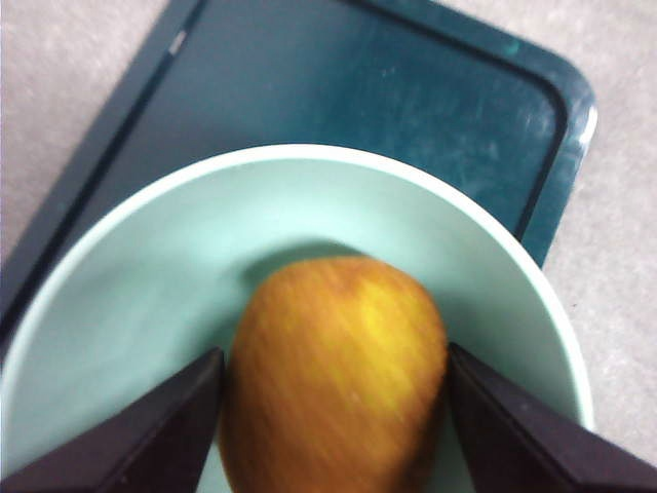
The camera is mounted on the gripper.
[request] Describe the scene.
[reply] A shiny, rounded orange-brown object sits in a pale green bowl, with dark gripper fingers on either side of it. Behind the bowl is a dark teal tray-like object with rounded corners. Both rest on a speckled grey-beige surface.
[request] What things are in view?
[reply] A rounded orange-brown object, a pale green bowl, a dark teal tray-like object, gripper fingers and a speckled surface.
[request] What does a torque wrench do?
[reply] It tightens a bolt or nut to a set torque.
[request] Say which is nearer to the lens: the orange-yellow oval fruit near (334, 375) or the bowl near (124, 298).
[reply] the orange-yellow oval fruit
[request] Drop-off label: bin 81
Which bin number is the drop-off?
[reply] Bin 81.
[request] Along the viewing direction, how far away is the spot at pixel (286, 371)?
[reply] 10.4 cm
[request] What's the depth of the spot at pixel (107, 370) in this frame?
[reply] 12.4 cm
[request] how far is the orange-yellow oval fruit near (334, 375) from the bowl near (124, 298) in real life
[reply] 6.1 cm
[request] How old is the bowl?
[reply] I can't tell the bowl's age from a photo.
